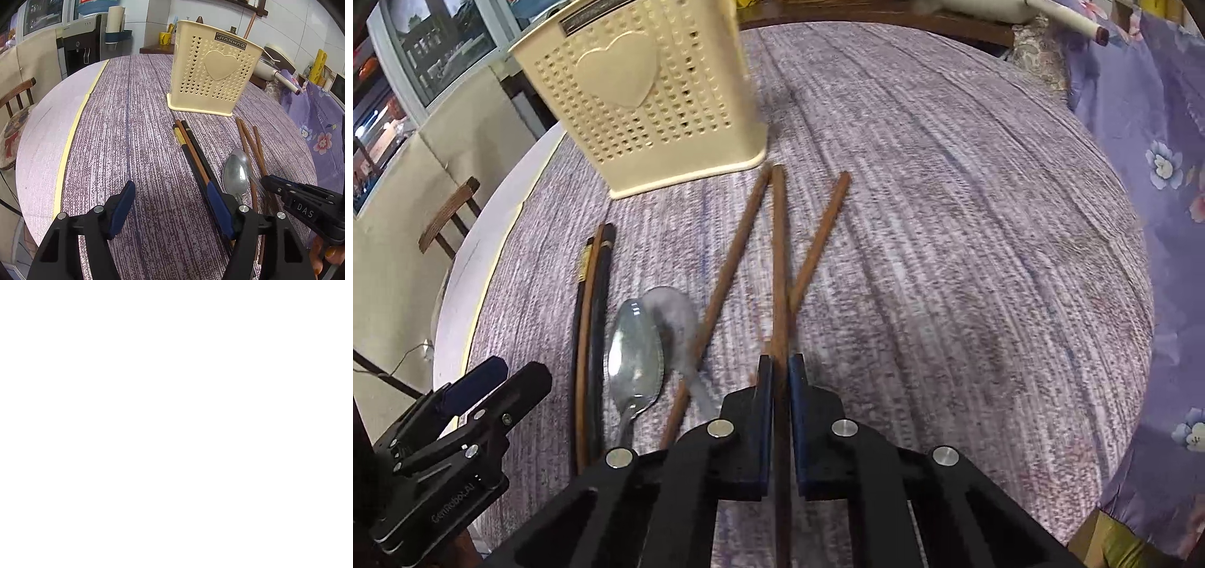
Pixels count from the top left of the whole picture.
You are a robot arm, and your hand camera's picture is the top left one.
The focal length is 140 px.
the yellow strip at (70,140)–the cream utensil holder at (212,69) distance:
235 millimeters
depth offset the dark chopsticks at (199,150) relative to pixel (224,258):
86 millimeters
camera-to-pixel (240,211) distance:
66 millimeters
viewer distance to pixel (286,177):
171 millimeters
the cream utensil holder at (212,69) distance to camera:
182 millimeters
